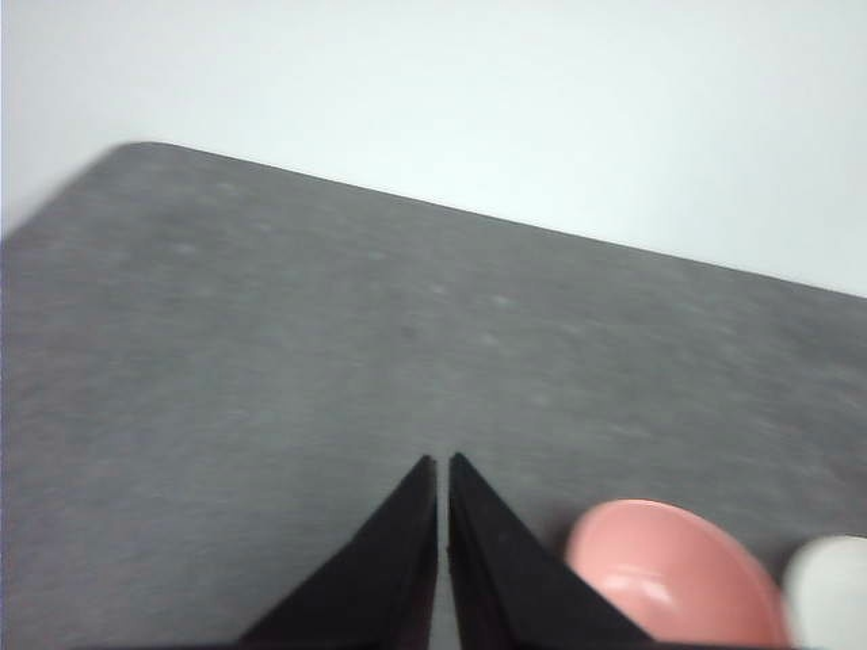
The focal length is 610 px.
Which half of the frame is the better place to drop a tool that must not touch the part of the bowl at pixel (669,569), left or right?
left
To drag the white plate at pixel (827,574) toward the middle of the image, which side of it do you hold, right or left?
left
